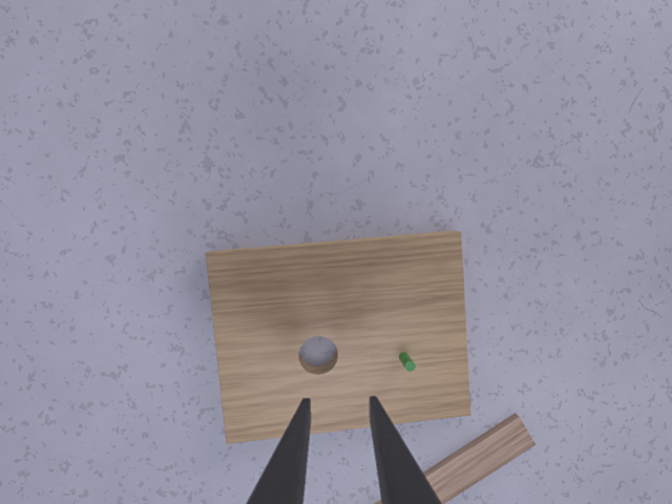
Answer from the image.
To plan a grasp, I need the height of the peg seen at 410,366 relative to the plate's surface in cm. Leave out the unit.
1.2
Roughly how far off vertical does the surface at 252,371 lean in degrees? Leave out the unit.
90
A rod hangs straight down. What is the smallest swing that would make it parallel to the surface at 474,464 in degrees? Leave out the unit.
90
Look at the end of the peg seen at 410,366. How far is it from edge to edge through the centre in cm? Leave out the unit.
0.5
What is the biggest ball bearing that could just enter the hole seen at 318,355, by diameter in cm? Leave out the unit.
1.9
